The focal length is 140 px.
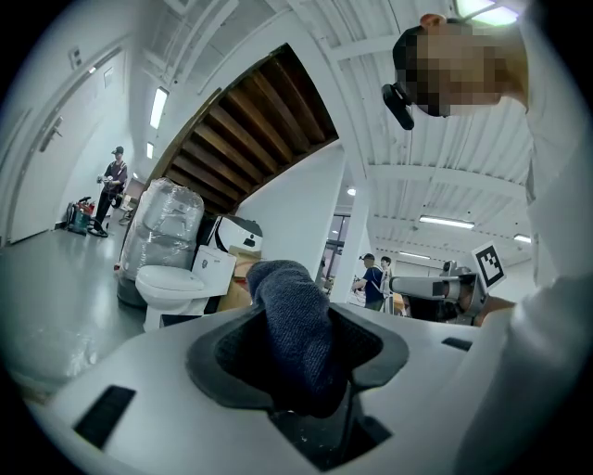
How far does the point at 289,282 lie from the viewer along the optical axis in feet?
0.303

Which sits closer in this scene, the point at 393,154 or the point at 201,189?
the point at 393,154

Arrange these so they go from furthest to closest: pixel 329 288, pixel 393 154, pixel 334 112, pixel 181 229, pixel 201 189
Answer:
pixel 329 288 → pixel 201 189 → pixel 393 154 → pixel 334 112 → pixel 181 229

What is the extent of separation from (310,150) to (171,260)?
6.486 feet

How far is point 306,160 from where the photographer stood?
1877 millimetres

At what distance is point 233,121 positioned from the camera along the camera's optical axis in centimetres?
122.7

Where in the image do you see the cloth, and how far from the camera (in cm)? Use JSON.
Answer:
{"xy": [292, 335], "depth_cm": 7.2}

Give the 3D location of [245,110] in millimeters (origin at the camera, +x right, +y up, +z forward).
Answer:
(-532, 1307, 1108)

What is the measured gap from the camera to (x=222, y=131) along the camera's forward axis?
4.250ft

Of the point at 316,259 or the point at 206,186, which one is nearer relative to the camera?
the point at 316,259

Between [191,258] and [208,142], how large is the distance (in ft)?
4.262

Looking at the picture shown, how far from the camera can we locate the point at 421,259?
158.99 inches

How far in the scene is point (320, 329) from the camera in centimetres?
7.5

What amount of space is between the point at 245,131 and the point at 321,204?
1263 mm

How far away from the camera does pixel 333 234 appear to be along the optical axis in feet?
20.143

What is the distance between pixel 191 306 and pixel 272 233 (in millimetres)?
1174

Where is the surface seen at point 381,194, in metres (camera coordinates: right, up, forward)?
(1.728, 0.876, 2.543)

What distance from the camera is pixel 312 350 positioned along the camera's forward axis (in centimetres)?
6.8
